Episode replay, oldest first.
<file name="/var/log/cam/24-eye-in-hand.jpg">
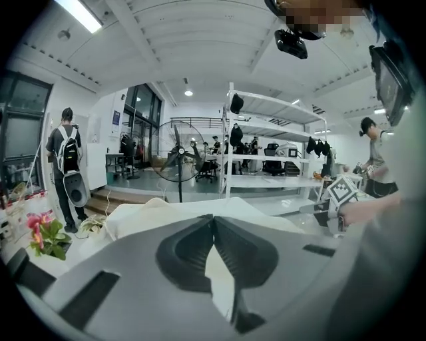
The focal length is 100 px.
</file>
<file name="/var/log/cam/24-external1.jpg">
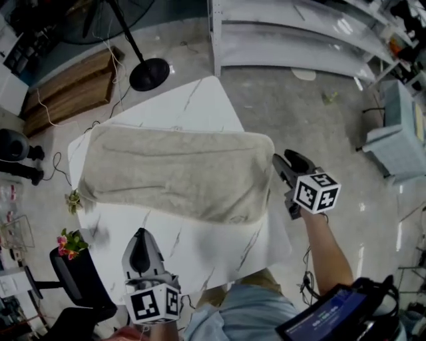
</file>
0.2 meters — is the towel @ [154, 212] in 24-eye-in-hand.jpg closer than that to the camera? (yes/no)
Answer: no
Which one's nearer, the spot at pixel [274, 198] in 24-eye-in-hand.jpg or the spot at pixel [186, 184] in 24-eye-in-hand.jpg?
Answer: the spot at pixel [274, 198] in 24-eye-in-hand.jpg
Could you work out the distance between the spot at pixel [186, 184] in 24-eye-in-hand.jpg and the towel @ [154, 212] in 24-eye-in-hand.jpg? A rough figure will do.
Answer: 2.0 meters
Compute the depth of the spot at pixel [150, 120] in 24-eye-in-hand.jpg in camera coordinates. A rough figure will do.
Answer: 4.6 meters
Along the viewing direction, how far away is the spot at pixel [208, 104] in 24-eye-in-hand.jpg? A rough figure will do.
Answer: 6.6 meters
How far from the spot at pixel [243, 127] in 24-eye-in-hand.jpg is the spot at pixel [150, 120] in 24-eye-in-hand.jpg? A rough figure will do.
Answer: 5.4 meters
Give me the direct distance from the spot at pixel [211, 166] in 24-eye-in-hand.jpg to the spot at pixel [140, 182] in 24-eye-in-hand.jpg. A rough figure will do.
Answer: 2.0 meters
